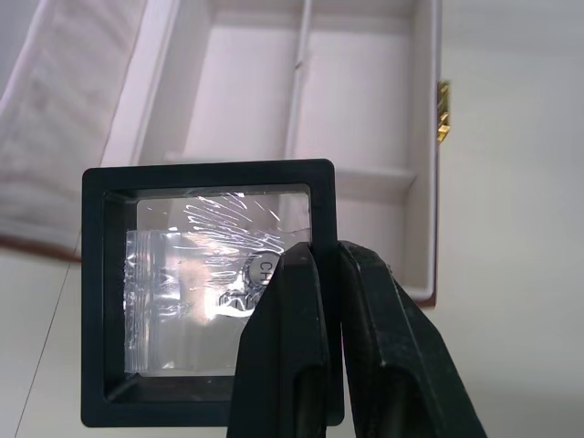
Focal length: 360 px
Question: depth check: the surface at x=206, y=233 vs the surface at x=33, y=171, which is farther
Answer: The surface at x=33, y=171.

Question: Give the depth of the surface at x=218, y=205 relative to the camera. (in m) Roughly is fine.
Answer: 0.11 metres.

Question: Camera-to-surface at x=21, y=189 range? (in m) Roughly is fine.
Answer: 0.16 metres.

Question: What's the range from the camera to the surface at x=200, y=157? (in m) Roughly is fine.
Answer: 0.24 metres.

Question: The surface at x=425, y=338 or the surface at x=236, y=224: which one is farther away from the camera?
Answer: The surface at x=236, y=224.

Question: I need the actual distance from the surface at x=200, y=157 to the surface at x=206, y=233, not the on-screen one. (in m) Roughly is fine.
Answer: 0.15 metres.

Question: Measure the straight-line distance from the surface at x=218, y=205 to the surface at x=33, y=171. (in m) Roughly is fine.
Answer: 0.11 metres.

